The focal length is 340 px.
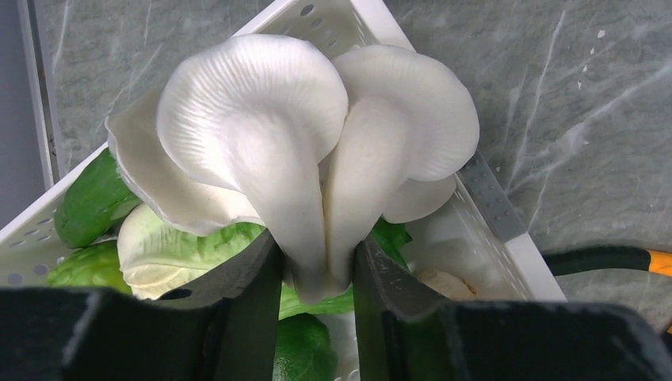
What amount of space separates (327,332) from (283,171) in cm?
15.1

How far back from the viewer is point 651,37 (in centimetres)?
19.4

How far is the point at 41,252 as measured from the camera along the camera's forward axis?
0.241 meters

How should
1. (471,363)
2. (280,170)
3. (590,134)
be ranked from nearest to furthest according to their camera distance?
1. (471,363)
2. (280,170)
3. (590,134)

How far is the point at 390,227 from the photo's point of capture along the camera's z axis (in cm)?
16.8

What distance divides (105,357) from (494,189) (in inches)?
5.62

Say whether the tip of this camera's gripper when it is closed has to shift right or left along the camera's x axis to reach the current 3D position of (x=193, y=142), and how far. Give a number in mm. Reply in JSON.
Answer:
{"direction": "left", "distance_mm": 40}

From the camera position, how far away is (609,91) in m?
0.201

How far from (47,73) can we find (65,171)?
8.9 cm

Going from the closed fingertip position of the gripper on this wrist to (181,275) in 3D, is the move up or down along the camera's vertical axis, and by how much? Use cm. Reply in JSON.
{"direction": "down", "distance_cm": 2.5}

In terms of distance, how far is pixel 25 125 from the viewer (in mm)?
318

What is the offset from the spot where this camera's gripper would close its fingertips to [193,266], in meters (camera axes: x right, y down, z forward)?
(-0.064, 0.019, 0.020)

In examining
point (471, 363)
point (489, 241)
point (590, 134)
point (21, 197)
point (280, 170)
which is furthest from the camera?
point (21, 197)

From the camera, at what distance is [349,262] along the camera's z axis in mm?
123

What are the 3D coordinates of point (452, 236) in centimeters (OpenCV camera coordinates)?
(7.8, 3.0, 22.9)

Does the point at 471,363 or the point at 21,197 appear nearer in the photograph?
the point at 471,363

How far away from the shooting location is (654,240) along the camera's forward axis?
20.6cm

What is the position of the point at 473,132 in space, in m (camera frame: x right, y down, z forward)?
(0.048, -0.021, 0.119)

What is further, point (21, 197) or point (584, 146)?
point (21, 197)

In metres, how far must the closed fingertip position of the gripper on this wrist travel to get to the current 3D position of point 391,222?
0.035

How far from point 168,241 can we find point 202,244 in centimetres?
2.3

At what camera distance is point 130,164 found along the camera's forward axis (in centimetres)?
13.2

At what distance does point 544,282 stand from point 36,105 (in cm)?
42.2

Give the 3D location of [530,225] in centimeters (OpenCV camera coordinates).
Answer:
(12.6, 2.1, 22.0)

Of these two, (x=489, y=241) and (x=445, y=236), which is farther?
(x=445, y=236)

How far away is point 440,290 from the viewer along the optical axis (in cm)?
19.4

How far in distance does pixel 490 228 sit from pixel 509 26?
0.136 m
